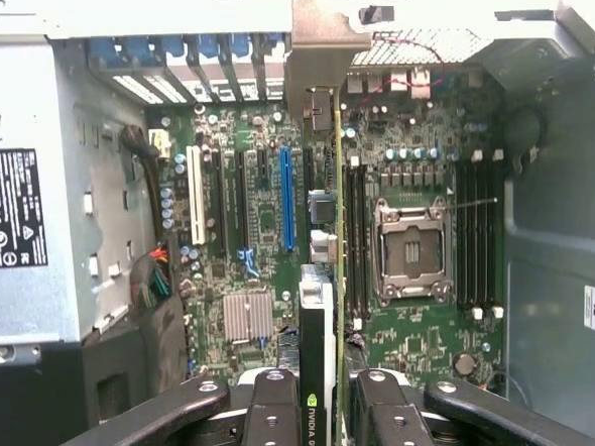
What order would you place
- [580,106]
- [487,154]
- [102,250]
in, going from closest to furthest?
[102,250] → [580,106] → [487,154]

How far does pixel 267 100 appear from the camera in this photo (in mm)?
359

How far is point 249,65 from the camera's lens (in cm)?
25.7

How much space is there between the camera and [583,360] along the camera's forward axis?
288 millimetres

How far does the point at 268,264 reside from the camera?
37.1 cm

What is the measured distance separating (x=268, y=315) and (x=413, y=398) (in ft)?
0.909

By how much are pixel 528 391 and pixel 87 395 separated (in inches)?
14.05

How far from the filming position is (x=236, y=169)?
1.177ft

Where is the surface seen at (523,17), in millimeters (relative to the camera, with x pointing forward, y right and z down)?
(233, 135, -122)

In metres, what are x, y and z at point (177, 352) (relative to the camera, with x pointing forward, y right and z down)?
(0.325, -0.098, 0.107)

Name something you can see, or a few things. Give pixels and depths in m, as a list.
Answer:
- open case (553, 231): 0.315 m
- motherboard (265, 221): 0.367 m
- gpu (320, 326): 0.123 m

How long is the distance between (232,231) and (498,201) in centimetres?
25.4

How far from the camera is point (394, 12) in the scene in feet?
0.699

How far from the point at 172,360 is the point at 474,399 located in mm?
264

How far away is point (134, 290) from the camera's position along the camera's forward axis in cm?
29.7

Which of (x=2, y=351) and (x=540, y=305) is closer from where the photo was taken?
(x=2, y=351)

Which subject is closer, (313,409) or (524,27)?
(313,409)

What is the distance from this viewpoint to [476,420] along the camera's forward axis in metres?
0.089
